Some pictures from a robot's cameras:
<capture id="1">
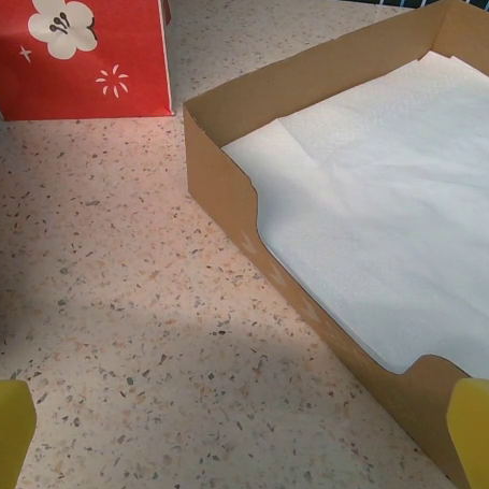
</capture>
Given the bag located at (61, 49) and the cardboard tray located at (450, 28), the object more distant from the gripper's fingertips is the cardboard tray.
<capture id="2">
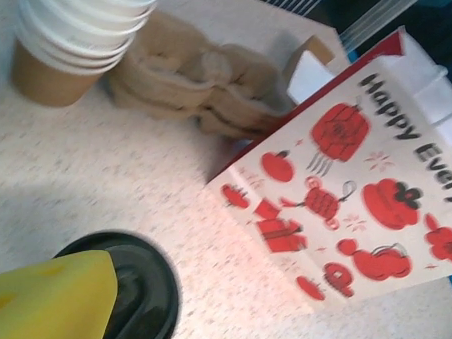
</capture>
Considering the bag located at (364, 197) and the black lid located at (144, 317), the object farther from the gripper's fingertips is the bag.
